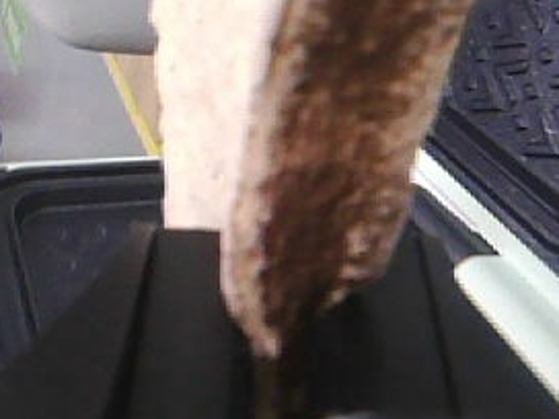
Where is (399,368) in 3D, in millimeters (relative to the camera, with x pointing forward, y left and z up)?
(90, -10, -14)

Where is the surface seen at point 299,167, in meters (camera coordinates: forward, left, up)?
(0.088, -0.002, 0.004)

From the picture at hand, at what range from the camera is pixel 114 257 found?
0.105 metres

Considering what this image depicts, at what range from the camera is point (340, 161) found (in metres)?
0.088

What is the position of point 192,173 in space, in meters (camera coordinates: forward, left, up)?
(0.126, 0.011, 0.004)

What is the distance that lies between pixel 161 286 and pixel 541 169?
0.246 meters

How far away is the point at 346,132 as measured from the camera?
3.41 inches

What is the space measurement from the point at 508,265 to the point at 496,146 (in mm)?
43

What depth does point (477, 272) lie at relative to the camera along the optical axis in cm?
32.9

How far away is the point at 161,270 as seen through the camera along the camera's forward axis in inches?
4.11

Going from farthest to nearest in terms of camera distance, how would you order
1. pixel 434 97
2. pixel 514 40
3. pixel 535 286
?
pixel 514 40 → pixel 535 286 → pixel 434 97

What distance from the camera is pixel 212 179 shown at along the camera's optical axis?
11.6cm

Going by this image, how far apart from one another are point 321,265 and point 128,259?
22mm

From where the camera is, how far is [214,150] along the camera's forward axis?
11.5 cm

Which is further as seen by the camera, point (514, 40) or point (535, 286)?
point (514, 40)

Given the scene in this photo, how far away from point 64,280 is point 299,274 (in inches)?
8.94

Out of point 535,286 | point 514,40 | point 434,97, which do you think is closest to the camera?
point 434,97

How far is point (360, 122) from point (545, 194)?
24.9 cm

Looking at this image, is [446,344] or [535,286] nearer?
[446,344]

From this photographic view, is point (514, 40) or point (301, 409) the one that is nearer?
point (301, 409)

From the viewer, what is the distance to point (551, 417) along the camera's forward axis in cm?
8.7

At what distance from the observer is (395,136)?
8.8cm
